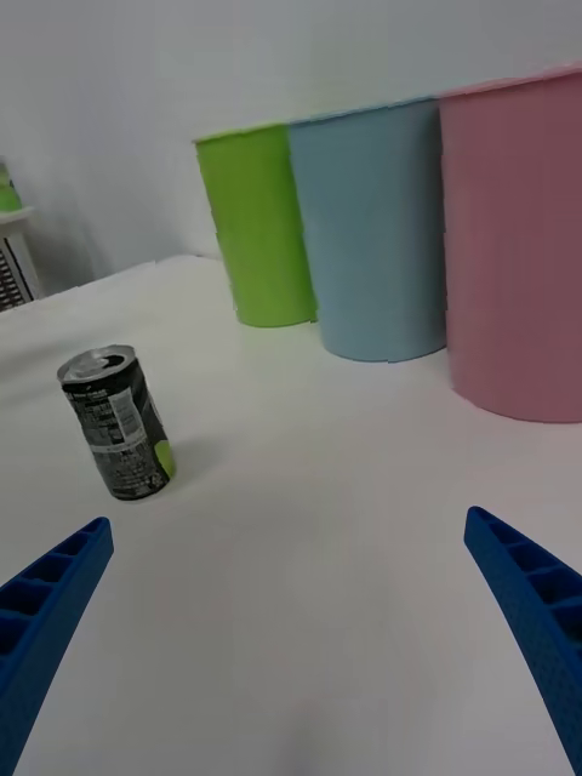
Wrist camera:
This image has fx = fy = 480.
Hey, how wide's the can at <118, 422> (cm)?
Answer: roughly 5.1 centimeters
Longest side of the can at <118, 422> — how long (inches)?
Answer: roughly 4.4 inches
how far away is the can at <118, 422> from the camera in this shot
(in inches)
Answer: roughly 12.4 inches
